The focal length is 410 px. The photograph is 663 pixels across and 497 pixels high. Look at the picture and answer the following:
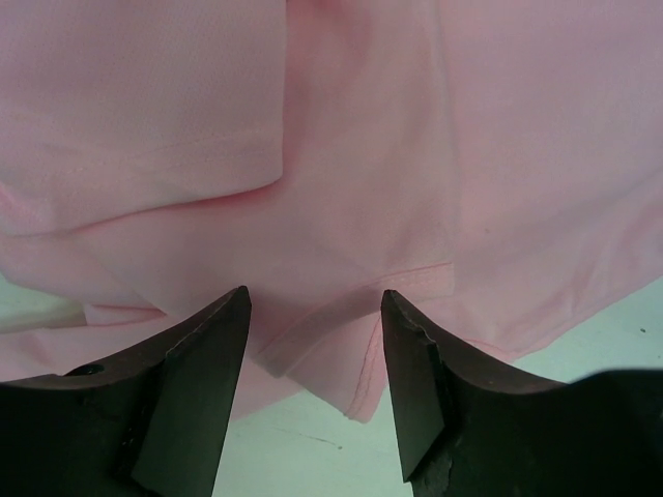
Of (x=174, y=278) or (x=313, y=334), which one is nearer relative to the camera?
(x=174, y=278)

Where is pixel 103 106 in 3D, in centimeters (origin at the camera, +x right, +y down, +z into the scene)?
(-7.7, -5.0, 13.5)

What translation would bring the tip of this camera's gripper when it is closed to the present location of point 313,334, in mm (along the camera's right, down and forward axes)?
(-2, 19, 28)

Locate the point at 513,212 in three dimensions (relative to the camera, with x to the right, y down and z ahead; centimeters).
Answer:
(8.5, -2.0, 18.9)

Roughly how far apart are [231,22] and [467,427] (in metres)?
0.138

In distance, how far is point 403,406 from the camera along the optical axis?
0.361 feet

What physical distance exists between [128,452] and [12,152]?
0.117 meters

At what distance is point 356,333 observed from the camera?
0.187 meters

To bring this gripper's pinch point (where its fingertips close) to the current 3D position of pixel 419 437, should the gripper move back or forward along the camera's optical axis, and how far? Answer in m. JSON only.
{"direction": "back", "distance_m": 0.056}

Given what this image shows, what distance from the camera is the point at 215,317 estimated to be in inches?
4.44

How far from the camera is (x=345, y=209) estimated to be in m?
0.161

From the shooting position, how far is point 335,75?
154 mm

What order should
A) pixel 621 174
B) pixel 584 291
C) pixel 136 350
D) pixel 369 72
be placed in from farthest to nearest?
pixel 584 291, pixel 621 174, pixel 369 72, pixel 136 350

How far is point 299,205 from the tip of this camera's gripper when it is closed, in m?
0.037

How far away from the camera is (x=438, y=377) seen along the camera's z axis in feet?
0.260

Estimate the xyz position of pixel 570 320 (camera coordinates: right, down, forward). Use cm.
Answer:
(14.2, 3.9, 23.9)

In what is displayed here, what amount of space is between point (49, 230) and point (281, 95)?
94 millimetres

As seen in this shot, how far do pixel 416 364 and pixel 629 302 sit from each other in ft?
0.713

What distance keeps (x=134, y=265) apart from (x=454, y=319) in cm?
15.8

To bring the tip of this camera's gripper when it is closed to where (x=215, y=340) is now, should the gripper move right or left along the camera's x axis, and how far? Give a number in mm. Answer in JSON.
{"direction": "left", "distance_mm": 25}

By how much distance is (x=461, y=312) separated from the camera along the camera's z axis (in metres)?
0.218

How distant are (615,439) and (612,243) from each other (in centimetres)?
22.9

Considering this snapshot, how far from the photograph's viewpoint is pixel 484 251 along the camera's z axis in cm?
19.6

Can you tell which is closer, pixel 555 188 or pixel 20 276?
pixel 20 276

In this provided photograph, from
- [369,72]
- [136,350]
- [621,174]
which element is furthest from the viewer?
[621,174]

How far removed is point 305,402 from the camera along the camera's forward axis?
229 mm
